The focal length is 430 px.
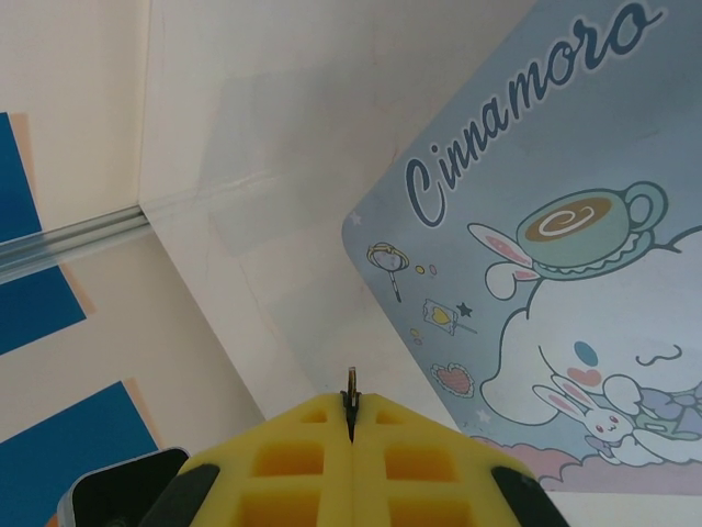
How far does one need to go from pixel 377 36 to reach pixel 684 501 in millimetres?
271

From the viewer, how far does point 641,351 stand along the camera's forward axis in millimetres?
112

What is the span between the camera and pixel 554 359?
13.3cm

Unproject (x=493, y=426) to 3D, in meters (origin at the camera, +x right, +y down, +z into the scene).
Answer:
(0.056, 0.063, 0.164)

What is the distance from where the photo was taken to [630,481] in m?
0.129

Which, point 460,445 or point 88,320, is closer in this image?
point 460,445

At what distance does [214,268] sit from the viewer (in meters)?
0.536

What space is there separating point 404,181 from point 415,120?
9.4 cm

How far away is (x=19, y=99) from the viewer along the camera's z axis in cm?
43.3

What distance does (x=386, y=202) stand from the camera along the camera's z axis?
0.160 m

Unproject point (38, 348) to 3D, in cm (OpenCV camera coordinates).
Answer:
(-43.6, 12.2, 60.1)

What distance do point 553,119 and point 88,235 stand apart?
73.5 centimetres

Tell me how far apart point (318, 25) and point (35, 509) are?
2.103ft

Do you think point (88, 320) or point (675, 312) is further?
point (88, 320)

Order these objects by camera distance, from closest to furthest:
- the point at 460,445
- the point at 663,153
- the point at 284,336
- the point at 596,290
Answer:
the point at 460,445, the point at 663,153, the point at 596,290, the point at 284,336

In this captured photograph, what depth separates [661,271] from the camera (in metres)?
0.101

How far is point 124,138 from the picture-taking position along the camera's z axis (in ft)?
1.850
